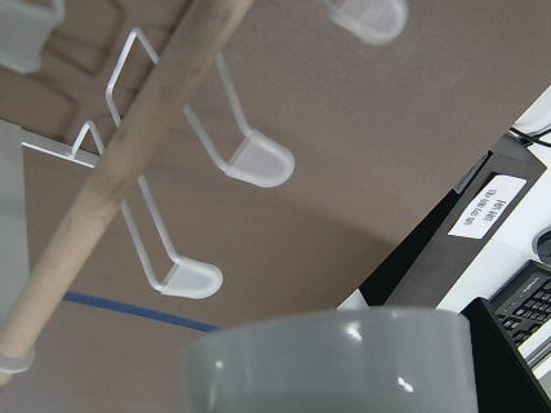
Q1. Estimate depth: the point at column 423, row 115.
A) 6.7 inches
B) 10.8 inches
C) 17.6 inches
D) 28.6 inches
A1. C

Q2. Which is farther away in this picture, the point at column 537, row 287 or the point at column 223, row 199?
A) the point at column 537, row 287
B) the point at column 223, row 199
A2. A

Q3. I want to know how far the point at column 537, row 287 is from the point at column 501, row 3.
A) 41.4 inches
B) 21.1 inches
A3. B

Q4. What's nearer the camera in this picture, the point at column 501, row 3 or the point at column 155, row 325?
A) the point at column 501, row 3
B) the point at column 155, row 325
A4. A

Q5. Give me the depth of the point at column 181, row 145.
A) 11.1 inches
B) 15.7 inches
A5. B

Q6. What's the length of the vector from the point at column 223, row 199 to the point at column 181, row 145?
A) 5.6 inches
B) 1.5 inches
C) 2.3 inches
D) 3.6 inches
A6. C

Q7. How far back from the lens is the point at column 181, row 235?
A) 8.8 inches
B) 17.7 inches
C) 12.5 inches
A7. B

